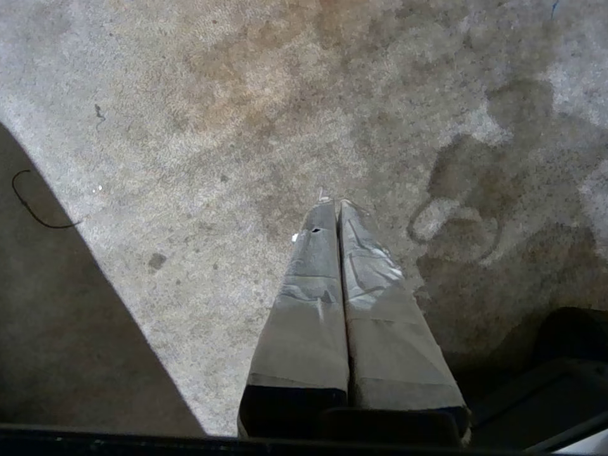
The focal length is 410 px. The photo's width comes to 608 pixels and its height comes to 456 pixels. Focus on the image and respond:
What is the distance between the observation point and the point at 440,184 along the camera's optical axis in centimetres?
48.7

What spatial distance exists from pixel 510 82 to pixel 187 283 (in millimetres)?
449

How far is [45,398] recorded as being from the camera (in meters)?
0.550

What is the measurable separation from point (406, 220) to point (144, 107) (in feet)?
1.107

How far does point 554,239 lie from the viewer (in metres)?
0.498

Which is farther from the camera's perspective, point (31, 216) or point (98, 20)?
point (31, 216)

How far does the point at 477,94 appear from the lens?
466mm

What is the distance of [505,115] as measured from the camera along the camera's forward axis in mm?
470

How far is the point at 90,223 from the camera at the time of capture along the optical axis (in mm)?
503

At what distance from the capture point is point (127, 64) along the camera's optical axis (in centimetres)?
46.5

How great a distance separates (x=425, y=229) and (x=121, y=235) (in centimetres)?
37.5

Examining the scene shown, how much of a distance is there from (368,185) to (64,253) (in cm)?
38.9

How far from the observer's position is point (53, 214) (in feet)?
1.644

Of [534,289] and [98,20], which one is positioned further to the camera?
[534,289]

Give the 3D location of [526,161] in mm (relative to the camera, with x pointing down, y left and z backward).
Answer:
(-78, -258, -480)

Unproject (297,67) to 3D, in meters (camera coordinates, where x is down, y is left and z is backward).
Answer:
(-0.181, 0.008, -0.463)

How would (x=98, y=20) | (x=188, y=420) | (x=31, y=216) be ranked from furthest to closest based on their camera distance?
(x=188, y=420)
(x=31, y=216)
(x=98, y=20)

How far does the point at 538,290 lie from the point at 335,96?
34.5 cm

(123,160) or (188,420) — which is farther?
(188,420)

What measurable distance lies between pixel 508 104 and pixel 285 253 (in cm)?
30.9

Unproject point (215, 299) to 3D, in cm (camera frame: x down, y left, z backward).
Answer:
(9.1, 11.4, -51.9)

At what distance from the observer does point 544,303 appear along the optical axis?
1.689 feet

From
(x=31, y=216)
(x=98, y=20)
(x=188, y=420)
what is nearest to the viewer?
(x=98, y=20)
